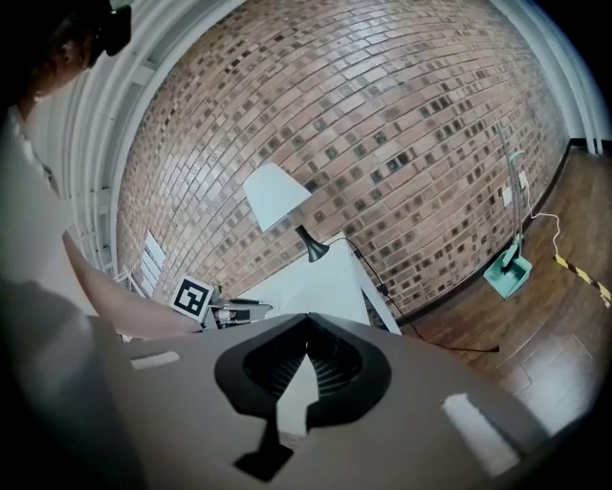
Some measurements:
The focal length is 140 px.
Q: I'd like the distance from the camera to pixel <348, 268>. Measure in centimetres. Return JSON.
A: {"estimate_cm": 33.3}
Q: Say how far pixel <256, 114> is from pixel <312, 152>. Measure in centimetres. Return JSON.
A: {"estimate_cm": 31.4}
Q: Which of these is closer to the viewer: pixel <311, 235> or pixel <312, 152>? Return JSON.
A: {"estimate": "pixel <312, 152>"}
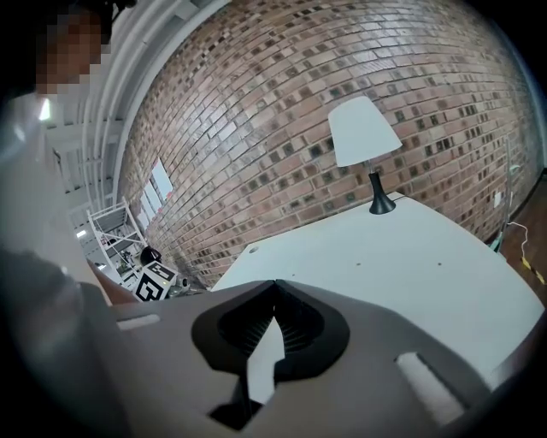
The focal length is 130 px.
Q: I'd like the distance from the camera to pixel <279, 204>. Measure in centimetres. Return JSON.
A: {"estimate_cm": 62.2}
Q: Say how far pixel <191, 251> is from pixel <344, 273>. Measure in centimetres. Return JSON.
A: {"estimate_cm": 121.8}
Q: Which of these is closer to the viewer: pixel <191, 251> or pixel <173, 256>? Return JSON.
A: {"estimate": "pixel <191, 251>"}
